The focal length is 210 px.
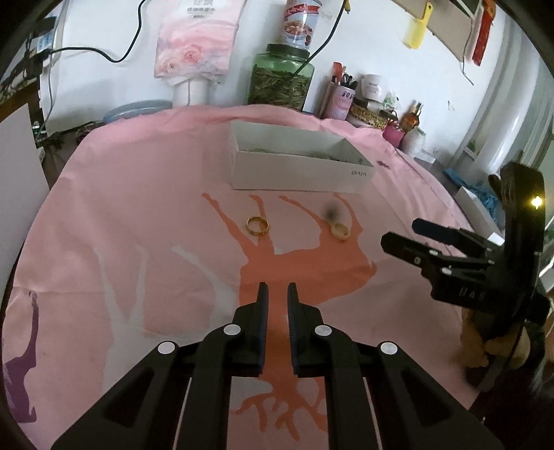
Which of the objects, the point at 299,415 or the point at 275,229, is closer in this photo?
the point at 299,415

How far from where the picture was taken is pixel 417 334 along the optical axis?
0.510ft

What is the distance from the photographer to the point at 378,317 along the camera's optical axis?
0.16 m

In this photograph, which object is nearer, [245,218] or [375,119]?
[245,218]

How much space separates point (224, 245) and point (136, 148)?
218 millimetres

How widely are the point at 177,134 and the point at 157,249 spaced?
0.727 ft

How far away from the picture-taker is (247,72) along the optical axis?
0.36m

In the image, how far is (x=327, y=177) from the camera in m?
0.25

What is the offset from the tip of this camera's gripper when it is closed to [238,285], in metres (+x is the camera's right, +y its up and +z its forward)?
(-0.029, -0.003, 0.024)

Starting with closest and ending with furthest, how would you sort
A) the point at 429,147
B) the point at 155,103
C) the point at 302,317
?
the point at 302,317 → the point at 155,103 → the point at 429,147

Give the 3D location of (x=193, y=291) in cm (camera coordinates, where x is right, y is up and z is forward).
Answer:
(-6.1, -4.1, 14.2)

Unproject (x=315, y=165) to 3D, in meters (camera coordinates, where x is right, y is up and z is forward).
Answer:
(0.043, 0.078, 0.230)

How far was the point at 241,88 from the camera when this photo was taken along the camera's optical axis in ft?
1.26

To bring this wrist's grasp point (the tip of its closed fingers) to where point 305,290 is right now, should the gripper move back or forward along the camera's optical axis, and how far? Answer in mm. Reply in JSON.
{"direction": "forward", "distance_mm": 34}

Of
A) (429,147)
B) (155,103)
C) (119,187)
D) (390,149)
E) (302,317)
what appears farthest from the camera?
(429,147)

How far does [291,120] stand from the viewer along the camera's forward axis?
14.39 inches

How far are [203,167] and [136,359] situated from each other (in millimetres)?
217

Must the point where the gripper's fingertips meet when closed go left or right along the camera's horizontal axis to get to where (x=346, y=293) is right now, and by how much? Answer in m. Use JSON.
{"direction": "right", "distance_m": 0.060}

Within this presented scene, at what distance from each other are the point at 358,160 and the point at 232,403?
0.32 meters

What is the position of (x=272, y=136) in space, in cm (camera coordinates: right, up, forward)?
(-0.8, 14.2, 28.2)

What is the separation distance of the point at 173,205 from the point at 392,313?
23.4 centimetres

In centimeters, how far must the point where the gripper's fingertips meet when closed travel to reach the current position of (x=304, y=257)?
6.5

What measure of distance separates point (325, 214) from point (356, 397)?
0.21m

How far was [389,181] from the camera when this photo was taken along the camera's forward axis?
345mm

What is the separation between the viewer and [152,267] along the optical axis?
0.14 meters

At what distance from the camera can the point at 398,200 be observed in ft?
1.00

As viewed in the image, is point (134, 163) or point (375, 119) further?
point (375, 119)
